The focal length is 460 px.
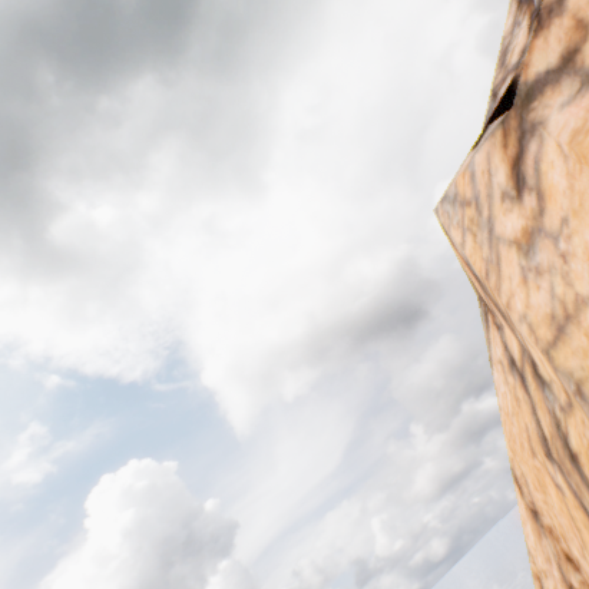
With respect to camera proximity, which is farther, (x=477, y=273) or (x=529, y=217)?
(x=477, y=273)

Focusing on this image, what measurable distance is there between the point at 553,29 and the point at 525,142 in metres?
0.66

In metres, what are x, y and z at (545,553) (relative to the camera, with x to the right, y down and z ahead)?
(3.61, 3.67, 6.55)

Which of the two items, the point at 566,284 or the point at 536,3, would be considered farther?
the point at 536,3

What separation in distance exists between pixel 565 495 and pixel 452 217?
2972 millimetres

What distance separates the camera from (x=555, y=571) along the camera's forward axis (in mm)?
6325

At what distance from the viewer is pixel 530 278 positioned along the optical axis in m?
3.41

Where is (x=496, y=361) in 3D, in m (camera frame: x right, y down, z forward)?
(2.92, 0.96, 6.57)

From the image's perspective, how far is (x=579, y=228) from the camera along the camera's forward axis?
2680 mm

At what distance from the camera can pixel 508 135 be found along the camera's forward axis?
11.2 feet

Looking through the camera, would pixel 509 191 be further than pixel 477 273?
No

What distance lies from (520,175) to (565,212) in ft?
1.99

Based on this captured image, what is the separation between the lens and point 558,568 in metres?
6.20

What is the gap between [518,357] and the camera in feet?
16.5

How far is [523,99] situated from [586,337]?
159 centimetres

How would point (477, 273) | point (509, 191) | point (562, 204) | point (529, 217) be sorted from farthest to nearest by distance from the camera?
point (477, 273) > point (509, 191) > point (529, 217) > point (562, 204)

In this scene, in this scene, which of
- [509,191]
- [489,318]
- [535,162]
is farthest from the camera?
[489,318]

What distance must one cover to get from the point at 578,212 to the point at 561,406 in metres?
1.78

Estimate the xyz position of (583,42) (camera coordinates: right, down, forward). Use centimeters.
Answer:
(158, -135, 256)

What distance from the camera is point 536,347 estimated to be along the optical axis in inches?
138

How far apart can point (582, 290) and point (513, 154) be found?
1154mm

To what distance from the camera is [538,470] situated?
17.5 ft

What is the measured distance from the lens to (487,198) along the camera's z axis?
399cm
